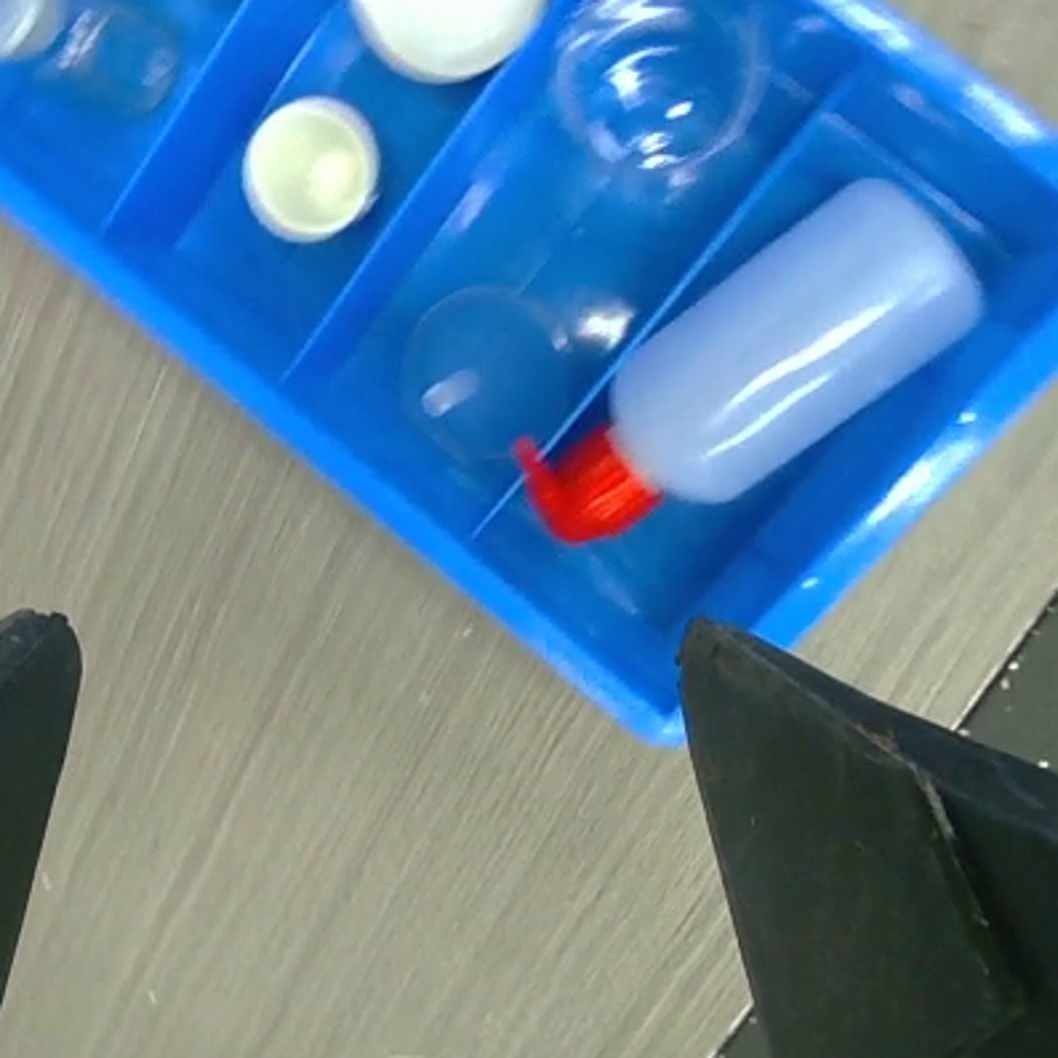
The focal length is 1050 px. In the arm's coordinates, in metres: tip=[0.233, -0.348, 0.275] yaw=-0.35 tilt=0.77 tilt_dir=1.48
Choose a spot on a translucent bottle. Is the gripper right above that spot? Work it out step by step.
Translucent bottle: pixel (9, 6)
Where the gripper would land: (530, 478)
Gap right in the image ≈ -0.158 m
Gap up in the image ≈ 0.146 m
Image right, in the arm's axes = (cos(yaw), sin(yaw)) = (cos(-0.35), sin(-0.35)) = (0.939, -0.343)
Image up, in the arm's axes = (-sin(yaw), cos(yaw)) = (0.343, 0.939)
Move = gap right × image right + gap up × image up = -0.158 × (0.939, -0.343) + 0.146 × (0.343, 0.939) = (-0.098, 0.191) m
Target = tip + move = (0.233, -0.348) + (-0.098, 0.191) = (0.135, -0.157) m
Distance to move = √((-0.098)² + 0.191²) = 0.215 m
Lined up (within 0.02 m)? 0.215 ≥ 0.02, so no
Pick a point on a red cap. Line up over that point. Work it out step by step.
Red cap: pixel (590, 497)
Where the gripper would land: (530, 478)
Gap right in the image ≈ 0.018 m
Gap up in the image ≈ -0.007 m
Image right, in the arm's axes = (cos(yaw), sin(yaw)) = (cos(-0.35), sin(-0.35)) = (0.939, -0.343)
Image up, in the arm's axes = (-sin(yaw), cos(yaw)) = (0.343, 0.939)
Move = gap right × image right + gap up × image up = 0.018 × (0.939, -0.343) + (-0.007) × (0.343, 0.939) = (0.015, -0.013) m
Target = tip + move = (0.233, -0.348) + (0.015, -0.013) = (0.248, -0.361) m
Distance to move = √(0.015² + (-0.013)²) = 0.01985 m
Lined up to begin with (within 0.02 m)? 0.01985 < 0.02, so yes
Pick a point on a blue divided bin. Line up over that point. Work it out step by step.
Blue divided bin: pixel (814, 536)
Where the gripper would land: (530, 478)
Gap right in the image ≈ 0.088 m
Gap up in the image ≈ -0.016 m
Image right, in the arm's axes = (cos(yaw), sin(yaw)) = (cos(-0.35), sin(-0.35)) = (0.939, -0.343)
Image up, in the arm's axes = (-sin(yaw), cos(yaw)) = (0.343, 0.939)
Move = gap right × image right + gap up × image up = 0.088 × (0.939, -0.343) + (-0.016) × (0.343, 0.939) = (0.077, -0.045) m
Target = tip + move = (0.233, -0.348) + (0.077, -0.045) = (0.310, -0.393) m
Distance to move = √(0.077² + (-0.045)²) = 0.089 m
Lined up to begin with (within 0.02 m)? 0.089 ≥ 0.02, so no
